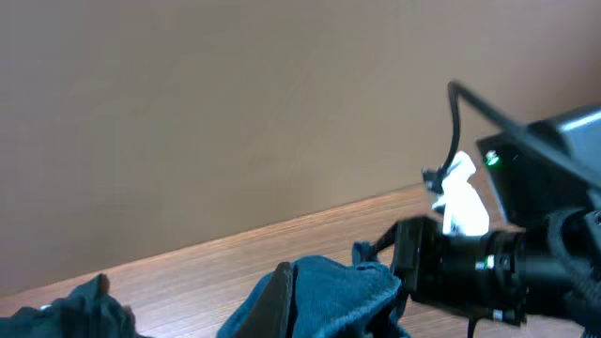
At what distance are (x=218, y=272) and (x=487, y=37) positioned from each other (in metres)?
0.59

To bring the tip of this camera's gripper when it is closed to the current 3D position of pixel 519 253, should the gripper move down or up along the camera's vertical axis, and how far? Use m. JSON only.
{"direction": "down", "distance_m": 0.021}

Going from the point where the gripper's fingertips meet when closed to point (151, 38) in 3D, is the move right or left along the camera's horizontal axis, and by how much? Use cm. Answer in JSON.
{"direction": "left", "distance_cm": 17.2}

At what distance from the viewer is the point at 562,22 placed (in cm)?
43.1

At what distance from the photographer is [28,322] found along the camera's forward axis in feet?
1.47

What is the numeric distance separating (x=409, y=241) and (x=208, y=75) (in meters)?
0.31

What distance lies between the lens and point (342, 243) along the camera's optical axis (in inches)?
22.51

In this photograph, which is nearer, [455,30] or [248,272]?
[455,30]

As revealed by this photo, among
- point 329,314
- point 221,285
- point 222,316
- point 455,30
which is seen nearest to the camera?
point 329,314

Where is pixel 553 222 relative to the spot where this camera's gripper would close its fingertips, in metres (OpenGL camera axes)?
(0.146, 0.003, -0.078)

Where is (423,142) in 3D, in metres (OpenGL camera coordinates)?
(0.222, 0.049, -0.550)

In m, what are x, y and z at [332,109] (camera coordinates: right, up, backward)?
(0.048, 0.091, -0.464)

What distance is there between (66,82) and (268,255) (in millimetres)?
413

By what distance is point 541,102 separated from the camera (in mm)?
534

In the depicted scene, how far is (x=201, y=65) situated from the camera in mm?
382

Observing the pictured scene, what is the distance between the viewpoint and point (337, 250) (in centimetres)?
56.4

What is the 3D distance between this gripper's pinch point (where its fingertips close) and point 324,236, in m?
0.51

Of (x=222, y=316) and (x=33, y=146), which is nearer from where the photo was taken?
(x=33, y=146)

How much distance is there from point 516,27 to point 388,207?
0.35 meters

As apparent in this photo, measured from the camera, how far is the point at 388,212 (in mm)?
599

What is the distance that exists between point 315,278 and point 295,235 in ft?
1.75

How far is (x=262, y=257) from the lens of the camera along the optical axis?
1.914ft

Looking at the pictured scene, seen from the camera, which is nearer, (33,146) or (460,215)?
(460,215)

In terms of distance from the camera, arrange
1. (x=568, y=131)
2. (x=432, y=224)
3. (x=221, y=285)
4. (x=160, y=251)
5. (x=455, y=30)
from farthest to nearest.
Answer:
(x=160, y=251) > (x=221, y=285) > (x=455, y=30) > (x=432, y=224) > (x=568, y=131)

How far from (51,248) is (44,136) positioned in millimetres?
274

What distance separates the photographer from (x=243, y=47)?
37.7 centimetres

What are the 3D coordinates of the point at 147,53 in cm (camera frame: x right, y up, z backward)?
(-18.3, 13.9, -36.1)
